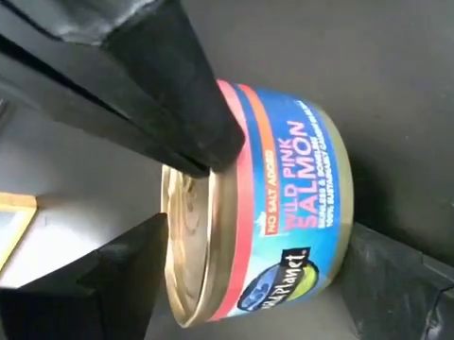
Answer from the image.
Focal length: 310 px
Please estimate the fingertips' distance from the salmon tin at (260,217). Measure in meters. The salmon tin at (260,217) is 0.034 m away.
